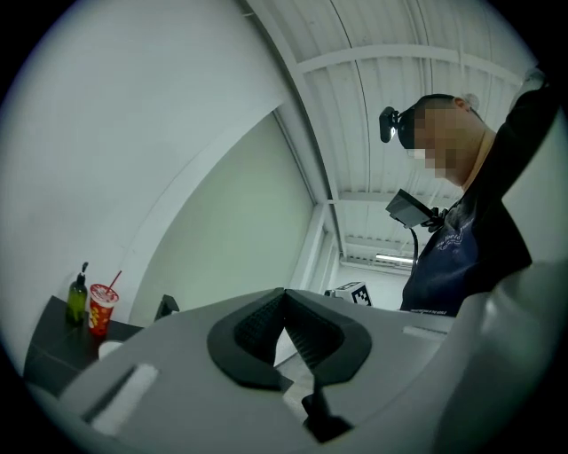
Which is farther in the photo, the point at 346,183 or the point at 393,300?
the point at 393,300

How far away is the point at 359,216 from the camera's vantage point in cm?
247.8

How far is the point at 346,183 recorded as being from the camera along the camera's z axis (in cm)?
194.1

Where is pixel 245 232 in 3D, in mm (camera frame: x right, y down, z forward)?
(-271, 54, 964)

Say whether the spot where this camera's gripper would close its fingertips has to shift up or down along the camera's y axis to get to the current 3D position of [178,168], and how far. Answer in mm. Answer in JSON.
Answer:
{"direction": "up", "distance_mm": 286}

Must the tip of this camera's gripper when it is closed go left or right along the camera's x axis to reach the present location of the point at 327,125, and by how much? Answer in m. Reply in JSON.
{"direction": "right", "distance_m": 0.500}

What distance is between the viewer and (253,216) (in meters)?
1.022

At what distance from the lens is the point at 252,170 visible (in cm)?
96.2

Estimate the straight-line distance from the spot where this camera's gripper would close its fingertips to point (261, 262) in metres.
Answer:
1.087

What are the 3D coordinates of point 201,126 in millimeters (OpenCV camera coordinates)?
(-371, -454, 473)

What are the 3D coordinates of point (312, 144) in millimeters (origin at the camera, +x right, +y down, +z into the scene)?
(361, -967, 1429)

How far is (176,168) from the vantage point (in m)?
0.429

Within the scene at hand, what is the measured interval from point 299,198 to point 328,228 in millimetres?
1439

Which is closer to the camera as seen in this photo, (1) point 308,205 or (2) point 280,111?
(2) point 280,111

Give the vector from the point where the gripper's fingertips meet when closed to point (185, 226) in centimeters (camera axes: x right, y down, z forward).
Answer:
(-50.1, -4.7, 49.1)

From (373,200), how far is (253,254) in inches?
73.88

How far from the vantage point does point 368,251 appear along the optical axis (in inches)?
136.35

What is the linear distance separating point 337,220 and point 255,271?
2040 millimetres

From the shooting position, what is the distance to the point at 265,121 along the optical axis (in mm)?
1003

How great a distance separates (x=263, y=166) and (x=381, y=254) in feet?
11.582

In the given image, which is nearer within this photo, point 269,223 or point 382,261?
point 269,223

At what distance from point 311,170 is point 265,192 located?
844 millimetres

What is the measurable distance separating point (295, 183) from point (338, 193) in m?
0.963

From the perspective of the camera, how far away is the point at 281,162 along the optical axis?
1275 mm

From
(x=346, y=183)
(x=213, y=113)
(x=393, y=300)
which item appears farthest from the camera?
(x=393, y=300)

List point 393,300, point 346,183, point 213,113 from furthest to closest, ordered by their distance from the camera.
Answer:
1. point 393,300
2. point 346,183
3. point 213,113

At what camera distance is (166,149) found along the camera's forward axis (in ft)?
1.246
